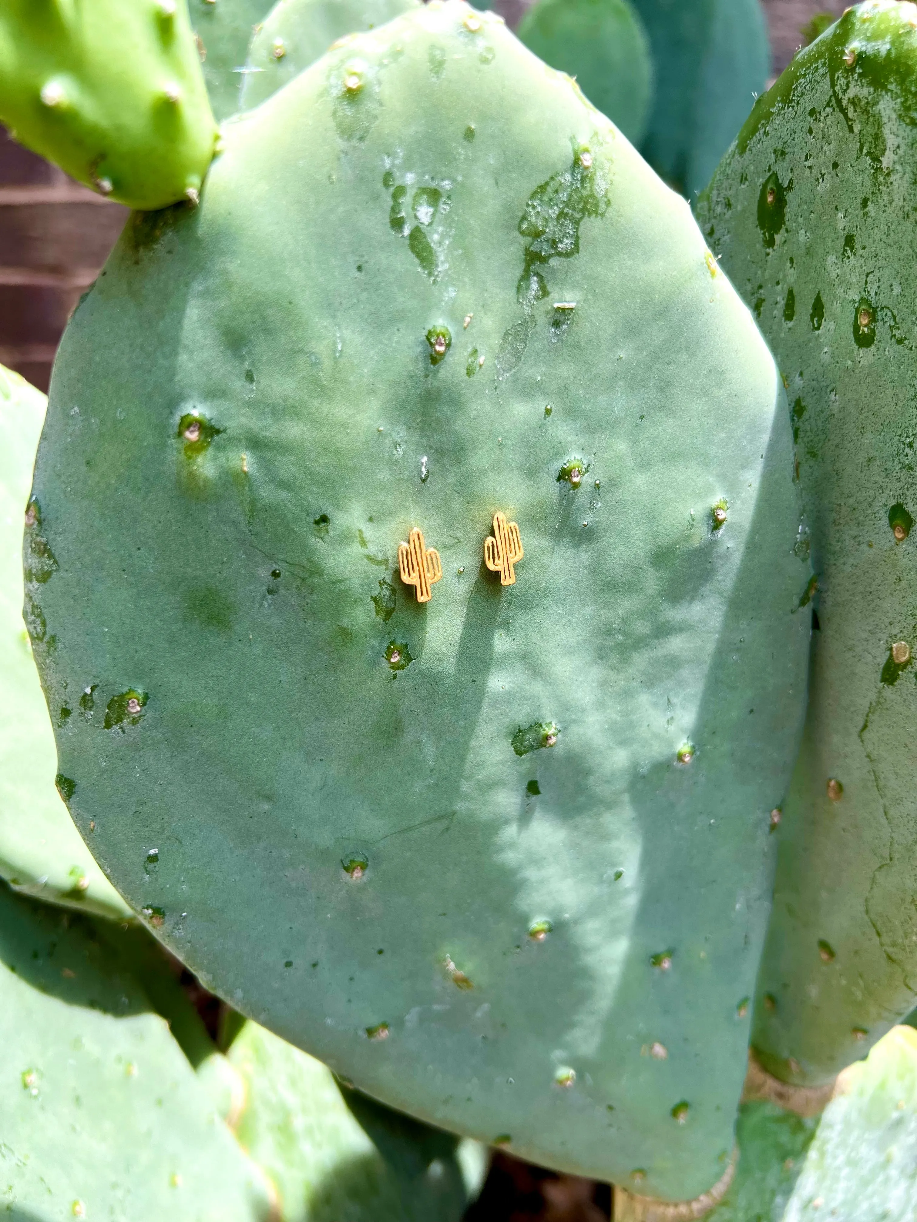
Operator: How long is the gold cactus stud earring at (504, 549) at its longest point?
Robot: About 1.1 centimeters.
Operator: open gripper how much for the gold cactus stud earring at (504, 549)?
Robot: About 0.6 centimeters.
Operator: the cactus-shaped earring at (419, 565), width
Robot: Something like 0.6 centimeters.
Operator: The cactus-shaped earring at (419, 565), length end to end?
Robot: It's about 1.1 centimeters long.
Operator: From the camera, how far is the gold cactus stud earring at (504, 549)?
Robot: 23.1 centimeters or so.
Operator: Give an estimate of the distance between the gold cactus stud earring at (504, 549) and the cactus-shaped earring at (419, 565).
Robot: Roughly 1.4 centimeters in a straight line.
